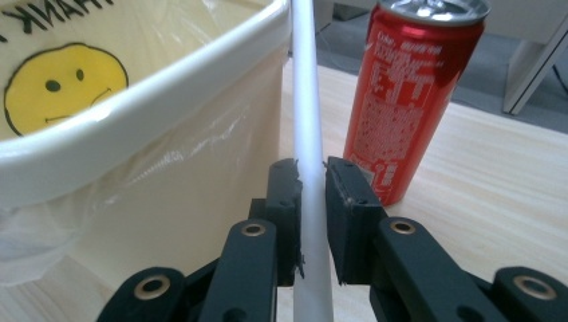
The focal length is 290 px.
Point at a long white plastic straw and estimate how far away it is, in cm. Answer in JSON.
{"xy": [312, 289], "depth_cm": 7.8}
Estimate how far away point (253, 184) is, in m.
0.190
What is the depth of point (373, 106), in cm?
17.3
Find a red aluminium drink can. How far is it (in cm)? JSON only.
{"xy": [425, 32], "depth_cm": 13.6}
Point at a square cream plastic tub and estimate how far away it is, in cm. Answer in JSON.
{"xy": [130, 184], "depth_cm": 10.5}
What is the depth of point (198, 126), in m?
0.119
